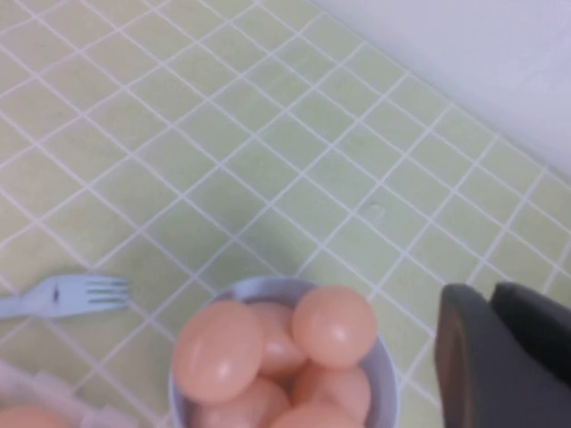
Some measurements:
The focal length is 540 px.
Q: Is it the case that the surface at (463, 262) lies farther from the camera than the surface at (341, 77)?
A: no
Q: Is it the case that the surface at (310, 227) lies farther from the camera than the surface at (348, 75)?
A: no
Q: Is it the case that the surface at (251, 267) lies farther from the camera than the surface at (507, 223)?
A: no
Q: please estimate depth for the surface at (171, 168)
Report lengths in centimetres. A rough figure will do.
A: 39
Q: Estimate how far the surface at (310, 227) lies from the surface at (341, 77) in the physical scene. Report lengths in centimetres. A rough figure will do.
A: 16
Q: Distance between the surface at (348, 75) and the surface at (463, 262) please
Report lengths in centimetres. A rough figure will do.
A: 19
